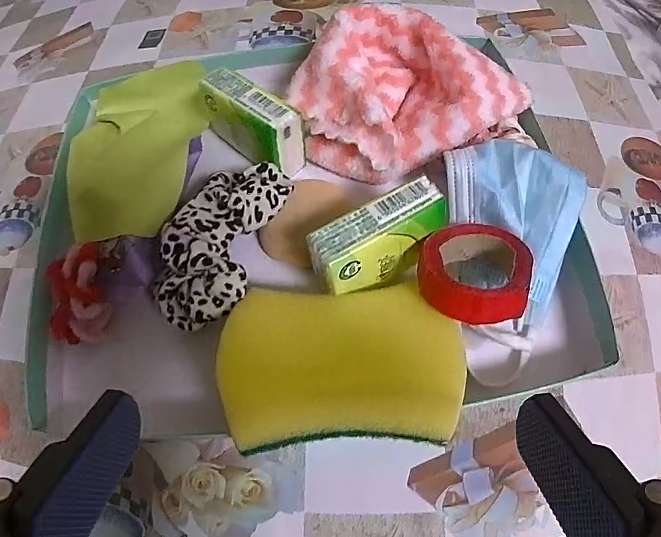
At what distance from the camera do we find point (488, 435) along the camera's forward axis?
0.201 meters

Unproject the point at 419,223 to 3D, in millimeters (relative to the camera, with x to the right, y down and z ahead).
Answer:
(39, -20, 197)

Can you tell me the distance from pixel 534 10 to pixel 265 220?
0.325m

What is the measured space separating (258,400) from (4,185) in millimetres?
270

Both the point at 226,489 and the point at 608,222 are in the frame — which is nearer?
the point at 226,489

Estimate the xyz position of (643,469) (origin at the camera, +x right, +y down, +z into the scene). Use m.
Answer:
(0.171, 0.110, 0.186)

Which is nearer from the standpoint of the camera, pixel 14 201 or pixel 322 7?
pixel 14 201

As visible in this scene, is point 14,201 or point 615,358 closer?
point 615,358

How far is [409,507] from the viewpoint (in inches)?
7.44

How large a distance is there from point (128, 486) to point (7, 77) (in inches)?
15.26

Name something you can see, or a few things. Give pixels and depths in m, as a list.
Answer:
- red tape roll (475, 273): 0.217 m
- shallow teal tray (40, 332): 0.205 m
- leopard-print fabric scrunchie (217, 251): 0.198 m
- pale blue face mask (523, 199): 0.211 m
- lime green cloth (128, 166): 0.222 m

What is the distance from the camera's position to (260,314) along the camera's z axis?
0.625 ft

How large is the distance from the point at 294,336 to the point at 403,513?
10.0cm

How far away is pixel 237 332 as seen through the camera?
18.4 cm

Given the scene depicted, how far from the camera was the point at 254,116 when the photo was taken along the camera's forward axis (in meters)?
0.219

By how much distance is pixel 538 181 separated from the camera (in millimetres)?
210

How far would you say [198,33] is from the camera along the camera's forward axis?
32.7cm

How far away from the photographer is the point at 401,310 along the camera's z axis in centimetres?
18.9
